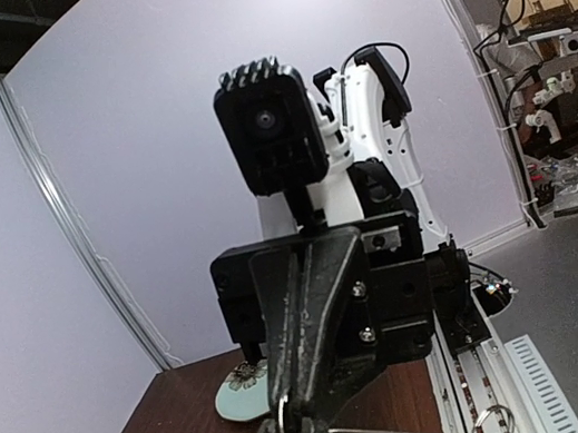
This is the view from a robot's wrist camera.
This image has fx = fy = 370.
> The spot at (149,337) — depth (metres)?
0.956
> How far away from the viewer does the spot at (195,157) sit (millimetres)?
790
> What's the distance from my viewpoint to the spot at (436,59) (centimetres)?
65.5
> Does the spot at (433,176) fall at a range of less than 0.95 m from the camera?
yes
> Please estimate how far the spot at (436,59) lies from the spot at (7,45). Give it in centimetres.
333.7
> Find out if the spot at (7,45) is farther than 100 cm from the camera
yes
